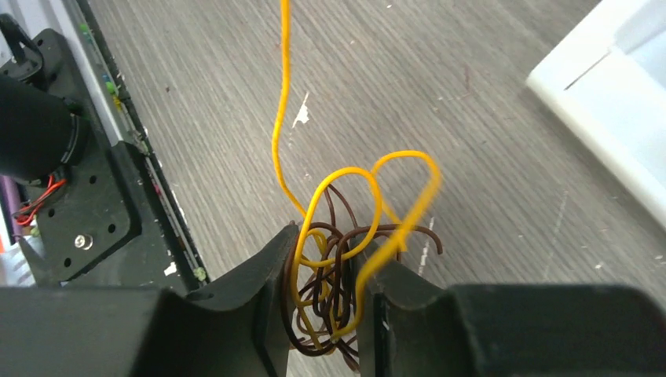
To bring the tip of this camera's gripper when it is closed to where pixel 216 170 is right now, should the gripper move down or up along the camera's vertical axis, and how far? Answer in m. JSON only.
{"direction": "up", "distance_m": 0.032}

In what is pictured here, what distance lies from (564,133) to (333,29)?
141 mm

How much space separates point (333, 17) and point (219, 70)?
0.272 feet

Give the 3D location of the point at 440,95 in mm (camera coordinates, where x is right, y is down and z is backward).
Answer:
(61, -53, -183)

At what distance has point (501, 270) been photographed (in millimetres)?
159

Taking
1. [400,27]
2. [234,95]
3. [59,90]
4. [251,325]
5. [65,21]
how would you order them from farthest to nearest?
[65,21] → [59,90] → [234,95] → [400,27] → [251,325]

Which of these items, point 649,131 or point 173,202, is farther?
point 173,202

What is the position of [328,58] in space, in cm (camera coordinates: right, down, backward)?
(0.0, -8.2, -20.7)

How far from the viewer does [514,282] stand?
0.157 metres

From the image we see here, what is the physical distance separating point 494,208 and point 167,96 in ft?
0.723

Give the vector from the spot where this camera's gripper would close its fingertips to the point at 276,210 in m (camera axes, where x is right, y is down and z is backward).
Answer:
(-0.028, -0.007, -0.048)

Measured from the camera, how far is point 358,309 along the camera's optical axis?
99 mm

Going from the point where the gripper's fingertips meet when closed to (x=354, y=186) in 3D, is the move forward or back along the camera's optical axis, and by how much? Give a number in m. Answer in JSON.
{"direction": "forward", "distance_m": 0.038}

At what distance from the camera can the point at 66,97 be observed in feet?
0.827

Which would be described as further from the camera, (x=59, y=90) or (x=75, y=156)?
(x=59, y=90)

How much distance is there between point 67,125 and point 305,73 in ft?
0.542

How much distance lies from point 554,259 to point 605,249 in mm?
21

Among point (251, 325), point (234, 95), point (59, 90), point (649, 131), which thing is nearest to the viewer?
point (251, 325)

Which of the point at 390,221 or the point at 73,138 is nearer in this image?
the point at 390,221

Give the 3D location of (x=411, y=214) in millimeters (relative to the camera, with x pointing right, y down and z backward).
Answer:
(43, 11, -175)

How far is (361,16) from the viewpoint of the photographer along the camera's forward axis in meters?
0.206

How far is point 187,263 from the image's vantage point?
211mm

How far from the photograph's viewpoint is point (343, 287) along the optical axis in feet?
0.449

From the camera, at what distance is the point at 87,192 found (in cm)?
22.7

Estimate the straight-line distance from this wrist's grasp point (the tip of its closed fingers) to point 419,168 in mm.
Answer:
67

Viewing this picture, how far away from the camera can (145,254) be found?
21.5 cm

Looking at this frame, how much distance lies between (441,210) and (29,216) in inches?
10.93
